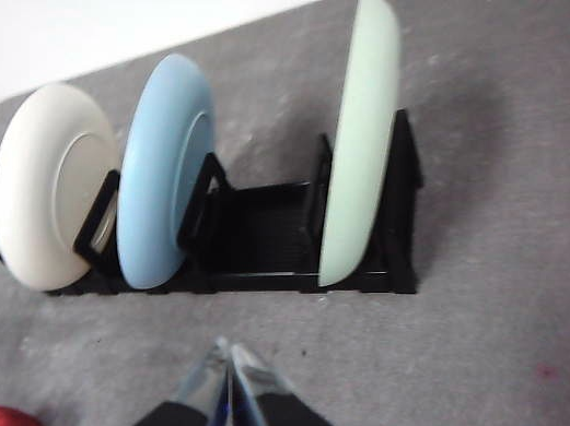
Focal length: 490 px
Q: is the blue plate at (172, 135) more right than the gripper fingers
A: no
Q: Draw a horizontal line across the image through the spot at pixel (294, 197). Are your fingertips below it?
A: yes
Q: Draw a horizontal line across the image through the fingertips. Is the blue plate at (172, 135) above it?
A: yes
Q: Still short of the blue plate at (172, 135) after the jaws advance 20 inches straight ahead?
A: no
